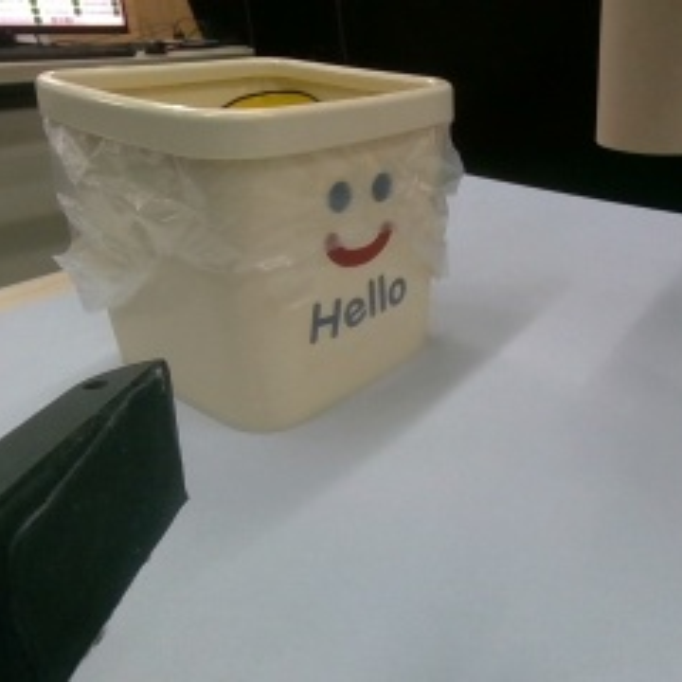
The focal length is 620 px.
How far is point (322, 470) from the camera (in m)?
0.273
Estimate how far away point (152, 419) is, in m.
0.085
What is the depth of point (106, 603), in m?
0.075
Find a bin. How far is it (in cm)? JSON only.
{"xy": [260, 174], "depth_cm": 23.8}
